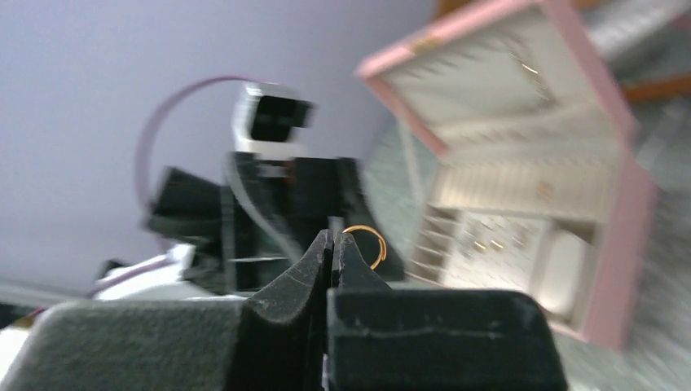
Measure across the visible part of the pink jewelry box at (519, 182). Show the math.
True span ≈ 23.8 cm
Edges: (423, 207), (632, 154)
Apparent span = √((632 - 423)² + (207 - 154)²) = 216 px
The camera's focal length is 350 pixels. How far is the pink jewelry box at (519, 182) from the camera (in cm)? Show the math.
Depth = focal length × true span / apparent span = 350 × 23.8 / 216 = 38.6 cm
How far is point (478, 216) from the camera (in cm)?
41.8
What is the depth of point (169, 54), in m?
0.621
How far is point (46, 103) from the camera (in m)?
0.576
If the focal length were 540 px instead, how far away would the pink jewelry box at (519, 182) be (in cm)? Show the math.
Depth = focal length × true span / apparent span = 540 × 23.8 / 216 = 59.5 cm
